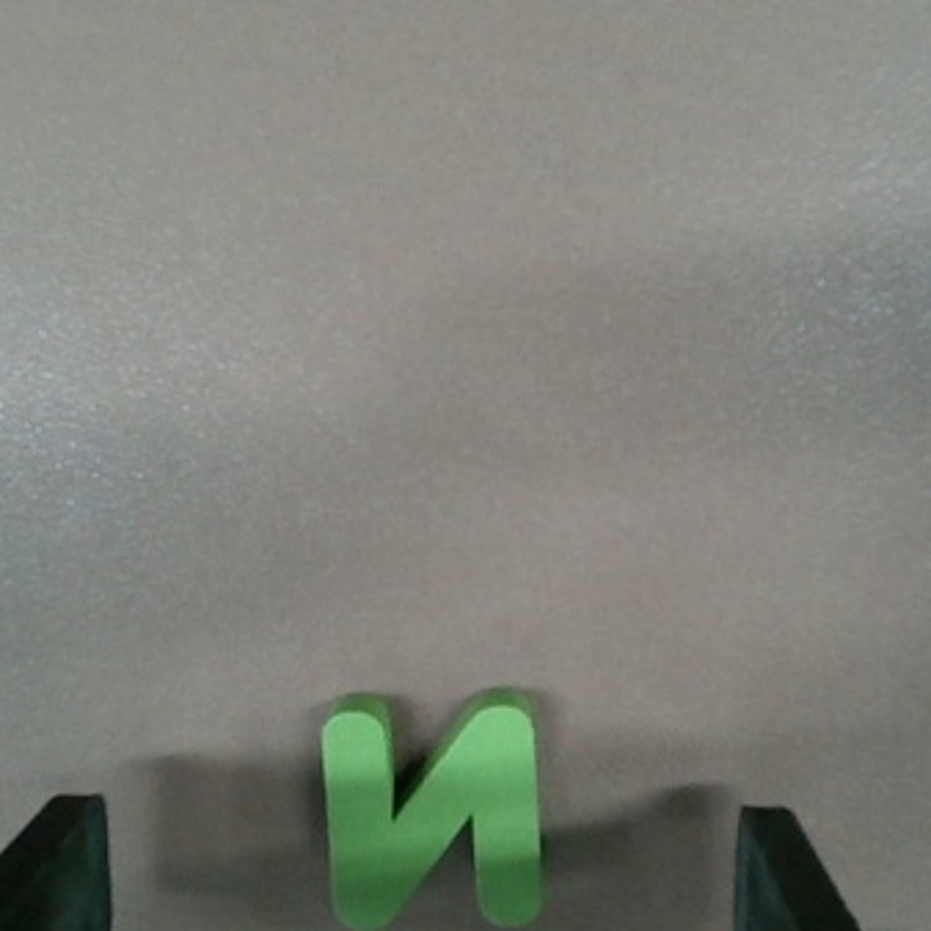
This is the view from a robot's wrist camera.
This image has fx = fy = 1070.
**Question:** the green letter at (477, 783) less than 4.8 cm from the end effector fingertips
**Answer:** Yes

